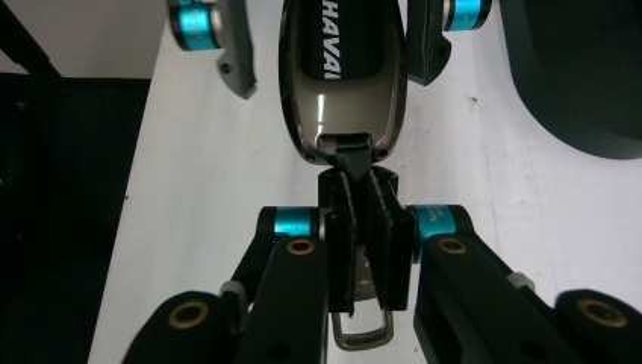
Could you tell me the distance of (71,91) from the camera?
1.457 ft

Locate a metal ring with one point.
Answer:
(362,334)

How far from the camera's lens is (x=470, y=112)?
0.265 metres

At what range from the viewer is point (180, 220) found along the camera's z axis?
224 mm

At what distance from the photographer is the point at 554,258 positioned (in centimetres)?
23.0

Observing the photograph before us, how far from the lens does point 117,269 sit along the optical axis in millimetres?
212

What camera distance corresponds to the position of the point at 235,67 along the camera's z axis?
0.382ft

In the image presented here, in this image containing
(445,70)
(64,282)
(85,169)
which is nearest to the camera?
(445,70)

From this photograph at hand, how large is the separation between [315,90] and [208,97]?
0.628ft

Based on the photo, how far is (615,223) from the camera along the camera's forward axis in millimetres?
241

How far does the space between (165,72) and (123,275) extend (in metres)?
0.156

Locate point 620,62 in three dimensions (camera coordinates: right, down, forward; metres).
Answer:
(0.265, -0.105, 0.290)

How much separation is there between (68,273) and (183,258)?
0.792 feet

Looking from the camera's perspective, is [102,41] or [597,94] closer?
[597,94]

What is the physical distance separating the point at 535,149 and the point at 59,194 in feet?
1.630

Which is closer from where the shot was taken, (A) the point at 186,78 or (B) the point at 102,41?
(A) the point at 186,78

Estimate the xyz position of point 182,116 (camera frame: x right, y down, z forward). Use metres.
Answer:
(-0.105, -0.050, 0.250)

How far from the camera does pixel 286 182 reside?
0.778 ft
